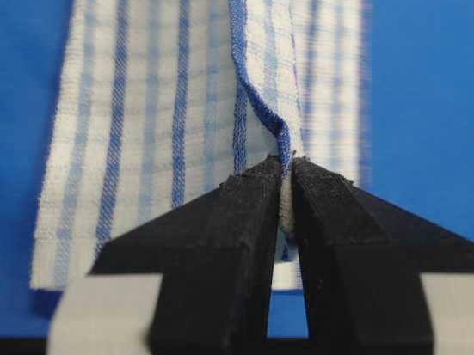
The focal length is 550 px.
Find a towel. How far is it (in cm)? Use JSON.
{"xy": [212, 61], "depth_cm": 24.2}
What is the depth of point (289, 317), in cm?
22.9
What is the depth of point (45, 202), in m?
0.209
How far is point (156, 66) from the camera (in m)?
0.241
